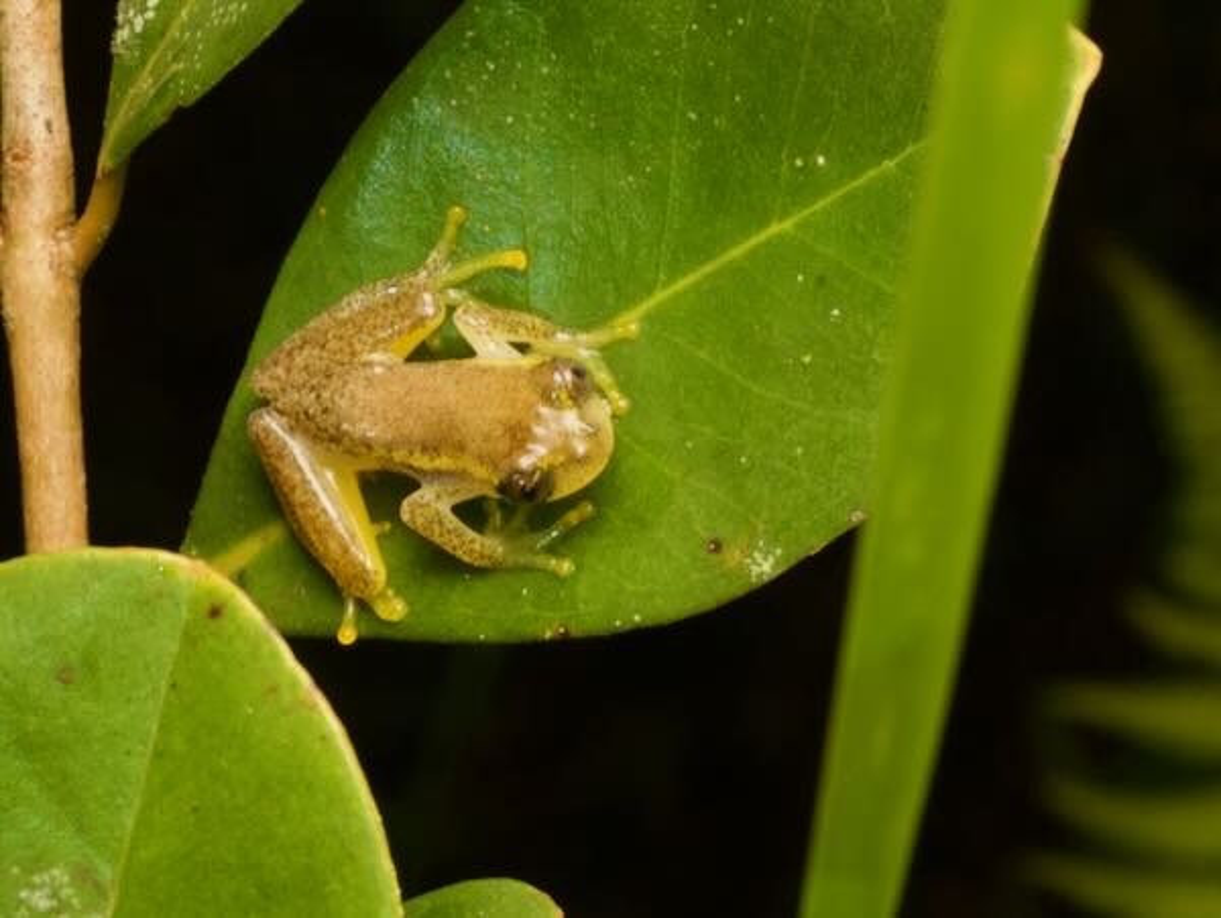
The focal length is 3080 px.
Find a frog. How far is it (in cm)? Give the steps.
Position in the image: (434, 422)
Endpoints: (267, 475), (637, 332)
Size in the image = √((637 − 267)² + (475 − 332)²) = 397 px
Physical size ≈ 2.4 cm
Distance = focal length × physical size ÷ size in the image = 3080 × 2.4 ÷ 397 = 18.6 cm
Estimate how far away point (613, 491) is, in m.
0.168
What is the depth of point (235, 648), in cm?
14.7
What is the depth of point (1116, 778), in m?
0.249
